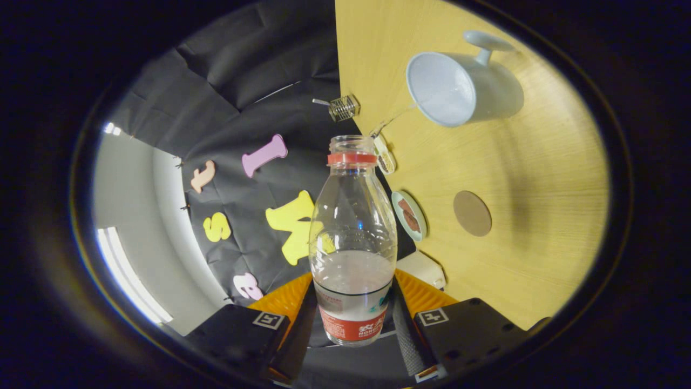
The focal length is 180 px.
Q: Find which of the spot at pixel x=252, y=155 and the spot at pixel x=483, y=272 lies farther from the camera.
A: The spot at pixel x=252, y=155 is the more distant one.
Q: What depth would a depth sensor at the camera report for the spot at pixel x=227, y=214?
A: 914 mm.
Q: How long would a straight line from the spot at pixel x=483, y=272 to the spot at pixel x=227, y=214 be?
A: It's about 1261 mm.
Q: In this picture, how far from the camera is the spot at pixel x=346, y=263?
A: Roughly 99 mm.
Q: Judging from the image, how far is the spot at pixel x=480, y=127 from the spot at pixel x=252, y=155?
A: It comes to 1028 mm.
Q: Let me know the depth of the spot at pixel x=473, y=262.
A: The spot at pixel x=473, y=262 sits about 361 mm away.
